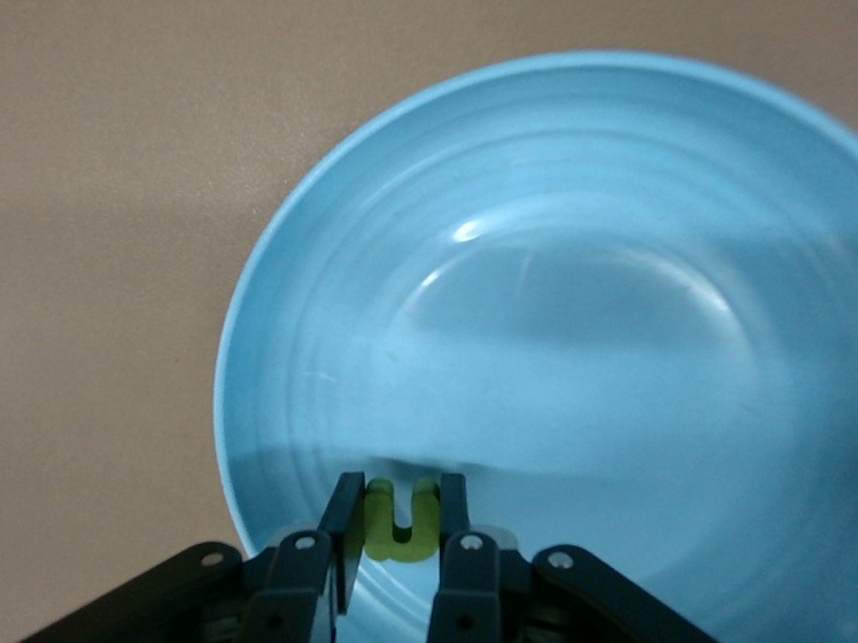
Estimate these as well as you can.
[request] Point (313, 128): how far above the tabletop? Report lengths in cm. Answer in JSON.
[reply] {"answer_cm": 0}
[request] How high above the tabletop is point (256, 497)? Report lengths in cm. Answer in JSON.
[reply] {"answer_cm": 2}
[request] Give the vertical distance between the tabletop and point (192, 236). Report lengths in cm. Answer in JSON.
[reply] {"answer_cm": 0}
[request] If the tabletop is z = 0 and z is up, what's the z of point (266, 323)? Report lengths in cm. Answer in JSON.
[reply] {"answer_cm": 2}
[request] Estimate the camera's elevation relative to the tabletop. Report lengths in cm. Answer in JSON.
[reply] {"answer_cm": 16}
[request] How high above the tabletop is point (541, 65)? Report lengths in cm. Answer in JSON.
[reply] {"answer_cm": 3}
